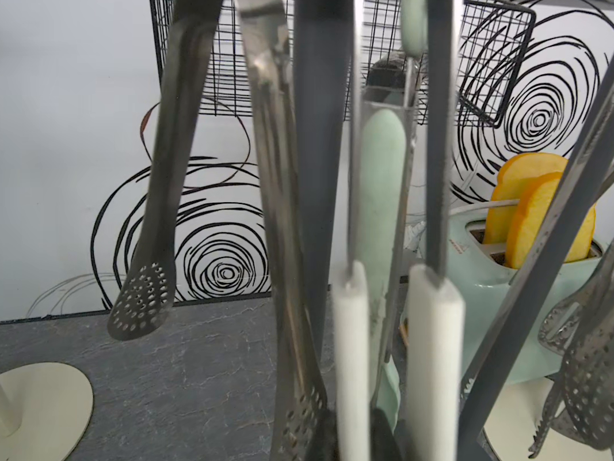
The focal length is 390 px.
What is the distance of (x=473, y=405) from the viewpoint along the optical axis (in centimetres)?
29.4

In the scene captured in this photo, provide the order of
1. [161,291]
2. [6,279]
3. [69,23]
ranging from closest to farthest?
1. [161,291]
2. [69,23]
3. [6,279]

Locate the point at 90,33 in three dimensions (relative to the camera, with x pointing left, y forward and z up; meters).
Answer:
(0.212, 0.398, 0.184)

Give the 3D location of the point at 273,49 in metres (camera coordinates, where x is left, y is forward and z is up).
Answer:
(0.008, 0.090, 0.040)

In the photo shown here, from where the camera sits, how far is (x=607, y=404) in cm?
17.0

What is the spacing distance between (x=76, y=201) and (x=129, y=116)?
0.125 meters

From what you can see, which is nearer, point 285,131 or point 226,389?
point 285,131

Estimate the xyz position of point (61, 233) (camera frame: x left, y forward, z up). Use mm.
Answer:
(298, 515, -1)

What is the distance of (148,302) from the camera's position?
17.8 centimetres

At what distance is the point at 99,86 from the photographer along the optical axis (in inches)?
16.87

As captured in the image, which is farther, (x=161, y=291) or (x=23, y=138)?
(x=23, y=138)

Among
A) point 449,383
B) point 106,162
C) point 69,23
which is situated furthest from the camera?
point 106,162

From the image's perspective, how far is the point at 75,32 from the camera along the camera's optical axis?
1.300 ft

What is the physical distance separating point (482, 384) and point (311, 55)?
26.2 cm

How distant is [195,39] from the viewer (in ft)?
0.341

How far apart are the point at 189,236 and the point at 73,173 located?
0.148 metres

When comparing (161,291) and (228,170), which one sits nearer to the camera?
(161,291)

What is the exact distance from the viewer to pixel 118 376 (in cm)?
47.6

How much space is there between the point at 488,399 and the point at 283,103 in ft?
0.924

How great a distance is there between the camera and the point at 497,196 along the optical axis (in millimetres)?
424

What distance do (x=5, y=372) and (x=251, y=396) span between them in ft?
0.895

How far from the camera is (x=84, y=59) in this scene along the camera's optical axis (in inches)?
16.22

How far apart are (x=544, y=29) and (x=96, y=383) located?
672 mm
